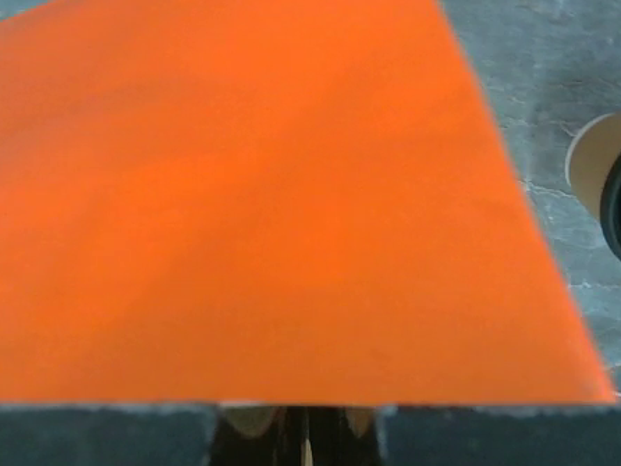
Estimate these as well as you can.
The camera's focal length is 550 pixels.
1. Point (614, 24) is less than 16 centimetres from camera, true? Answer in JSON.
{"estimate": false}
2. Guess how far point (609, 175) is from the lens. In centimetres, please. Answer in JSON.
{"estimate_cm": 25.9}
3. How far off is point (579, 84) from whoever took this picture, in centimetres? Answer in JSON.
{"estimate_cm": 32.5}
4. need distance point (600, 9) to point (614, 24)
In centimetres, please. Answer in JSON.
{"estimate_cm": 1.3}
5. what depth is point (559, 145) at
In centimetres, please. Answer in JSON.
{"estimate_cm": 33.8}
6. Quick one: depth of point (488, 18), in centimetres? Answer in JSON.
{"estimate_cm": 31.5}
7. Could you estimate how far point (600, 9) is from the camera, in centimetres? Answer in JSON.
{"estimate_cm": 31.0}
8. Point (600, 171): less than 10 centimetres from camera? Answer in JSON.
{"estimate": false}
